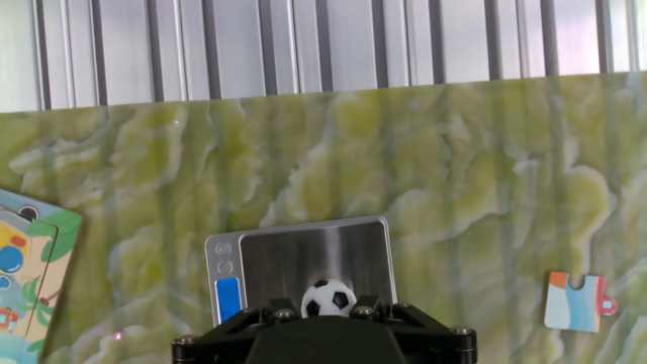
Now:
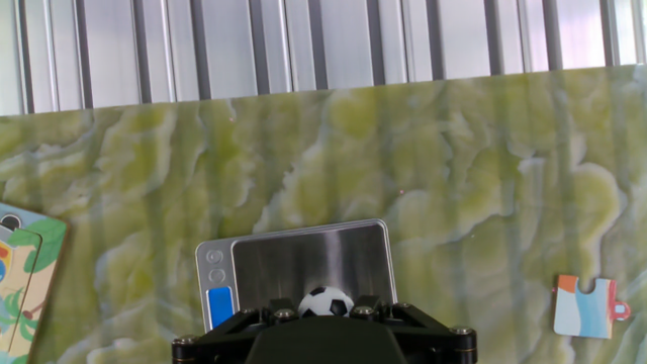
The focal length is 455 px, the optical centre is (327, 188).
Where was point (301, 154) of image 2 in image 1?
[307, 153]
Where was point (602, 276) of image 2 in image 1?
[591, 273]
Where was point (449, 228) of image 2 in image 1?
[446, 225]
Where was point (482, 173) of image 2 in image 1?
[479, 173]
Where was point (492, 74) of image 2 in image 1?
[491, 79]
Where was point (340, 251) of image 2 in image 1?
[342, 246]
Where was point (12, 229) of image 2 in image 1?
[30, 220]
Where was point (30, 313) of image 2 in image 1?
[47, 301]
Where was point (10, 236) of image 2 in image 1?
[28, 226]
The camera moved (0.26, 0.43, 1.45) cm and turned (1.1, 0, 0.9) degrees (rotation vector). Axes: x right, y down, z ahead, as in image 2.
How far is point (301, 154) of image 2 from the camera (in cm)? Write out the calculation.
In image 1: (307, 153)
Lens distortion: small
With the camera's turn undone = (307, 153) rotated by (-1.1, 0, -0.9) degrees = (307, 162)
Disparity in y = 162 - 154 = 8 px, too small to triangulate
Depth ≈ 31.2 cm
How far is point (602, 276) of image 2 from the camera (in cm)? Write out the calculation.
In image 1: (591, 273)
Lens distortion: small
With the camera's turn undone = (591, 273) rotated by (-1.1, 0, -0.9) degrees = (593, 278)
Disparity in x = 593 - 602 = -9 px, too small to triangulate
Depth ≈ 31.4 cm
